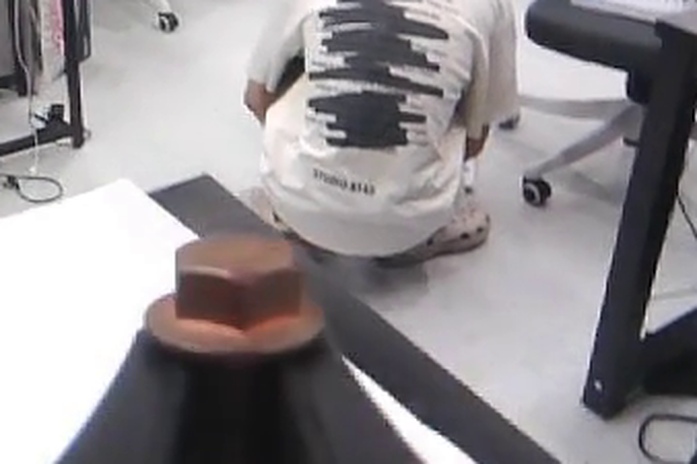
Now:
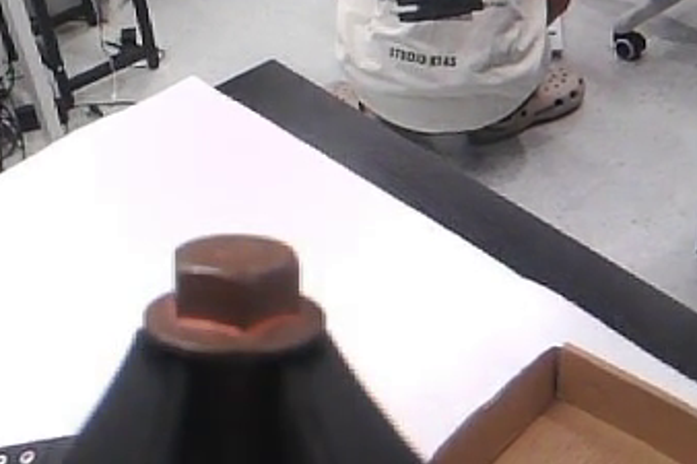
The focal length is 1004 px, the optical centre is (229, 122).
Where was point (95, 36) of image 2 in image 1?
[23, 106]
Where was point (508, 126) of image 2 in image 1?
[414, 254]
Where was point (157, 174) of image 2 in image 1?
[81, 273]
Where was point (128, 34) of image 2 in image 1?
[57, 109]
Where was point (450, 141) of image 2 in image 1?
[358, 262]
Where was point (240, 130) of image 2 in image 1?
[167, 240]
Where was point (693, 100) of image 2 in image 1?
[591, 251]
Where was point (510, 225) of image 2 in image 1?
[415, 373]
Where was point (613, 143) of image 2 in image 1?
[512, 288]
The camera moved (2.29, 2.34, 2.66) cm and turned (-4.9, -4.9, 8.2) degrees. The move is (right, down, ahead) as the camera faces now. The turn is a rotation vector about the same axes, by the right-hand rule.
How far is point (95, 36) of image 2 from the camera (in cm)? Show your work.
Same point in image 1: (23, 106)
Lens distortion: small
Without the rotation = (23, 106) rotated by (4.9, 4.9, -8.2) degrees = (104, 44)
Shift in x = 104 - 95 = 9 px, too small to triangulate
Depth ≈ 267.4 cm
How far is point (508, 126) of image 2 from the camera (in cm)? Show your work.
Same point in image 1: (414, 254)
Lens distortion: small
Without the rotation = (414, 254) rotated by (4.9, 4.9, -8.2) degrees = (514, 135)
Shift in y = 135 - 126 = 9 px, too small to triangulate
Depth ≈ 204.4 cm
